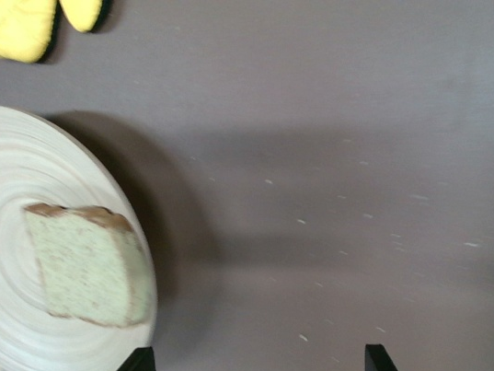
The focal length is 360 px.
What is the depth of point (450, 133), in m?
0.265
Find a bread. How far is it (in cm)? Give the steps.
Pixel: (96, 272)
Edges: (80, 208), (107, 325)
Size in pixels = √((107 - 80)² + (325 - 208)²) = 120 px
Actual size ≈ 11.0 cm
Depth = focal length × actual size / size in pixels = 360 × 11.0 / 120 = 33.0 cm
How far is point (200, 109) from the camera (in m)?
0.312
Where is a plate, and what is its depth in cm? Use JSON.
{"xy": [47, 356], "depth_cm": 42.3}
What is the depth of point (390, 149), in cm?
27.9
